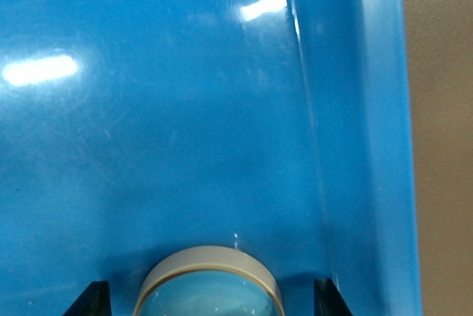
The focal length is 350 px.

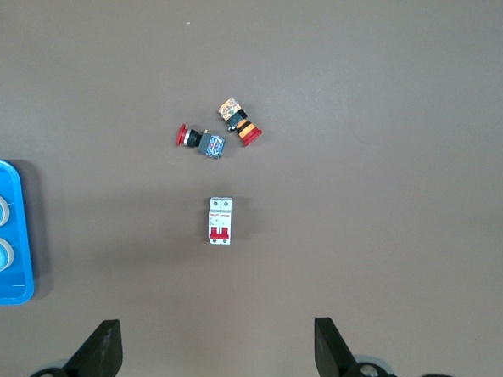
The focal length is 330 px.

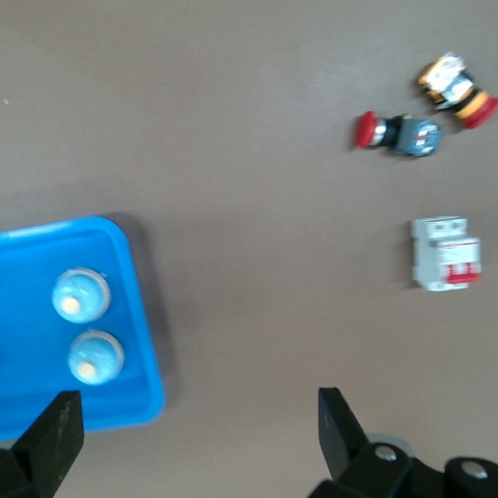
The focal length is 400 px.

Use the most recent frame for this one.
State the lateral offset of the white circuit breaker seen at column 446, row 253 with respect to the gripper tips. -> Approximately 235 mm right.
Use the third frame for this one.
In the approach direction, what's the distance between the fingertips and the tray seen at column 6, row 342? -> The tray seen at column 6, row 342 is 342 mm ahead.
